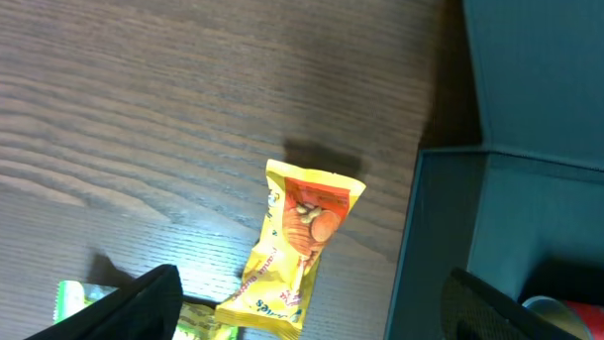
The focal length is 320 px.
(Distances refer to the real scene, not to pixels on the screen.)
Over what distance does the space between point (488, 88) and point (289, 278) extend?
0.16 meters

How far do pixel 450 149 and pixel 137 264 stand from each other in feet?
0.75

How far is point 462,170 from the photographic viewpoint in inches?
6.96

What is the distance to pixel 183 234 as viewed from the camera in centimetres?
23.4

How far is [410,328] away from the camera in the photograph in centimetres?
20.4

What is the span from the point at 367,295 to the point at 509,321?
7.44 inches

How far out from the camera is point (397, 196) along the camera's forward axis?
0.24 metres

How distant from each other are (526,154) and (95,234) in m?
0.28

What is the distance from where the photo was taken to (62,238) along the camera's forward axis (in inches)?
9.15

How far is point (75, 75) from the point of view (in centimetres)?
22.8

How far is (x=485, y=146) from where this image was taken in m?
0.15

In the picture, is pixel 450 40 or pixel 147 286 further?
pixel 450 40

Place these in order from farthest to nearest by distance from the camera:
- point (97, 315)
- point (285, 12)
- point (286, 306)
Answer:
point (285, 12), point (286, 306), point (97, 315)

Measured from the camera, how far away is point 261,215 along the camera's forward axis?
23.5cm

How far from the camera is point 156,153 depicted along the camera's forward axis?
0.23 metres

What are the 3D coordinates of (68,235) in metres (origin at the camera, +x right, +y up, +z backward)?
(-0.167, -0.047, -0.232)

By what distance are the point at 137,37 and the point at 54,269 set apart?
0.18 meters

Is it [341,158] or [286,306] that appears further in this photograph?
[341,158]

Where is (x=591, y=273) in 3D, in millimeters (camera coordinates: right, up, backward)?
(223, -79, -240)

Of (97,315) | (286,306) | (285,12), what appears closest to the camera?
(97,315)

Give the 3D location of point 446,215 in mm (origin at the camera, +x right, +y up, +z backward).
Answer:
(84, -27, -185)

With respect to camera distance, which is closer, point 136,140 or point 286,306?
point 286,306

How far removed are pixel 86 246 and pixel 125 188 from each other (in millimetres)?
50
